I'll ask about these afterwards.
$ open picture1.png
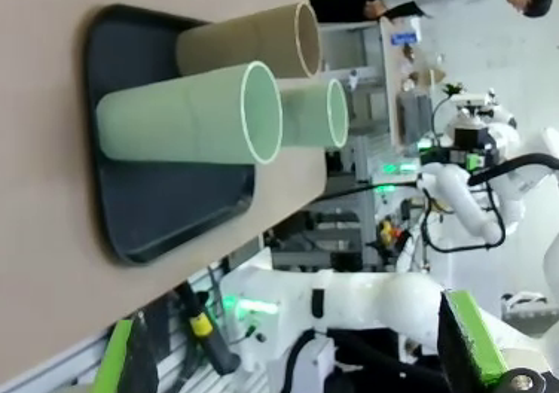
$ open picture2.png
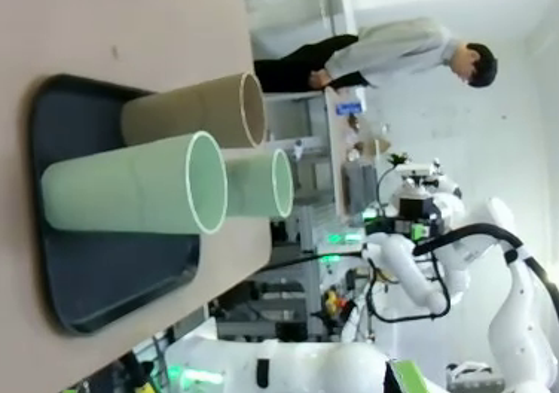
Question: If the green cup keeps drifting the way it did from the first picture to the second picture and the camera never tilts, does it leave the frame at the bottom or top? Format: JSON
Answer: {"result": "bottom"}

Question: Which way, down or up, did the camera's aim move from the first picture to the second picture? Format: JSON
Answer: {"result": "up"}

